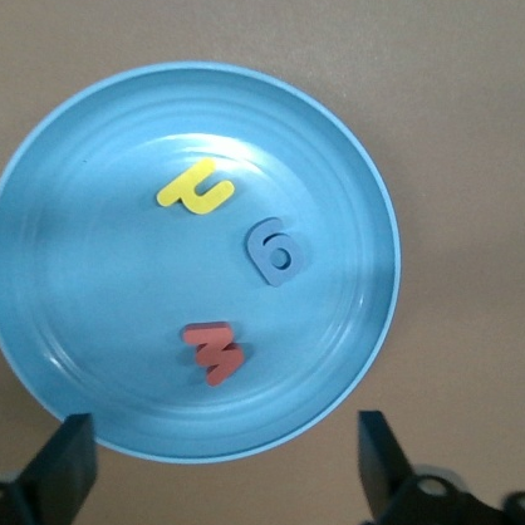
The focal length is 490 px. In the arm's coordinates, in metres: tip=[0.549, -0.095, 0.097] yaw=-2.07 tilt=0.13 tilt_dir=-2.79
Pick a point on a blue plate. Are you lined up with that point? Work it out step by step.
Blue plate: pixel (98, 273)
Where the gripper would land: (219, 325)
Error right in the picture ~ -0.059 m
Error up in the picture ~ 0.029 m
Picture right, in the arm's axes = (cos(yaw), sin(yaw)) = (cos(-2.07), sin(-2.07)) = (-0.479, -0.878)
Picture up, in the arm's axes = (-sin(yaw), cos(yaw)) = (0.878, -0.479)
Move = error right * picture right + error up * picture up = -0.059 * (-0.479, -0.878) + 0.029 * (0.878, -0.479) = (0.054, 0.038) m
Target = tip + move = (0.549, -0.095) + (0.054, 0.038) = (0.603, -0.057) m
Length of the move = sqrt(0.054**2 + 0.038**2) = 0.066 m
Lined up (within 0.02 m)? 0.066 >= 0.02, so no
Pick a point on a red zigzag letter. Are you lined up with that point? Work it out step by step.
Red zigzag letter: pixel (219, 352)
Where the gripper would land: (219, 325)
Error right in the picture ~ 0.000 m
Error up in the picture ~ -0.014 m
Picture right, in the arm's axes = (cos(yaw), sin(yaw)) = (cos(-2.07), sin(-2.07)) = (-0.479, -0.878)
Picture up, in the arm's axes = (-sin(yaw), cos(yaw)) = (0.878, -0.479)
Move = error right * picture right + error up * picture up = 0.000 * (-0.479, -0.878) + (-0.014) * (0.878, -0.479) = (-0.012, 0.007) m
Target = tip + move = (0.549, -0.095) + (-0.012, 0.007) = (0.537, -0.088) m
Length of the move = sqrt((-0.012)**2 + 0.007**2) = 0.014 m
Lined up (within 0.02 m)? 0.014 < 0.02, so yes
